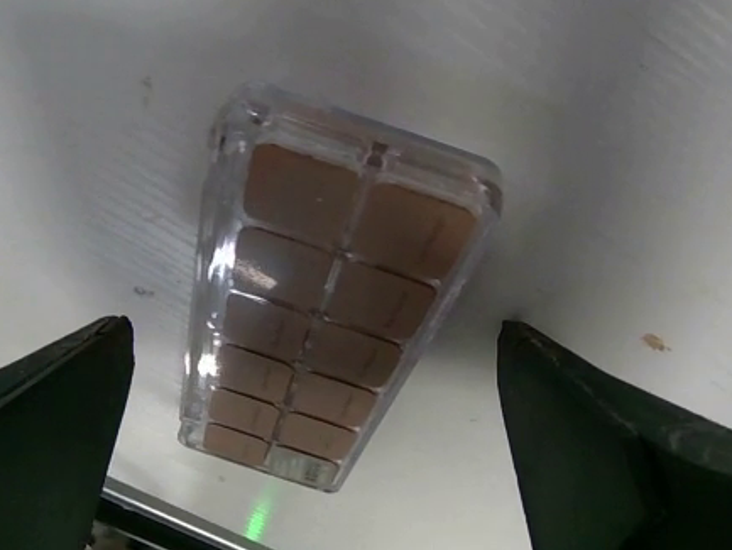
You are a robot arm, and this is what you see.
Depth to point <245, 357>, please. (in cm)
about 15.8 cm

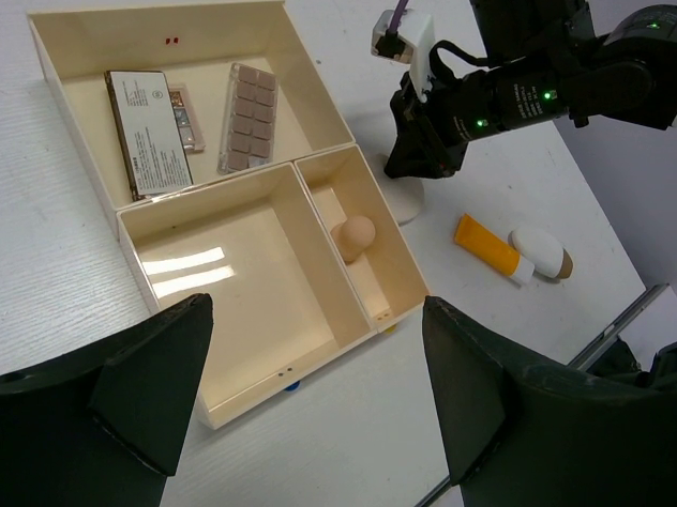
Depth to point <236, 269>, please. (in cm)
about 39.0 cm

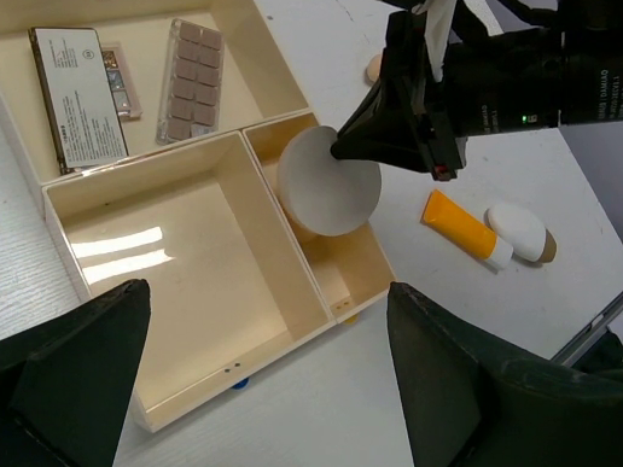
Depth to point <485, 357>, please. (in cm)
about 8.7 cm

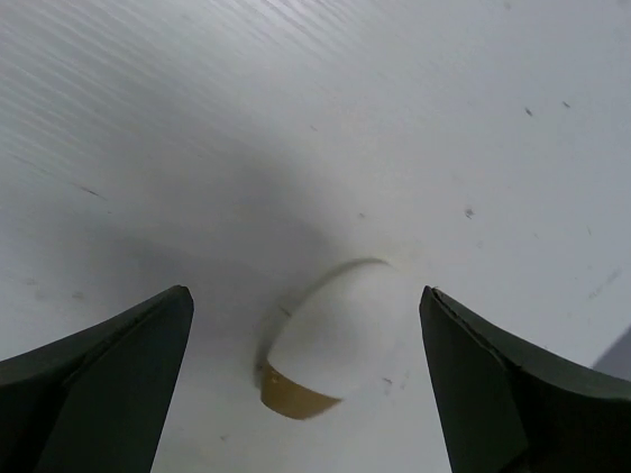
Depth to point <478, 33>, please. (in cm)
about 19.5 cm

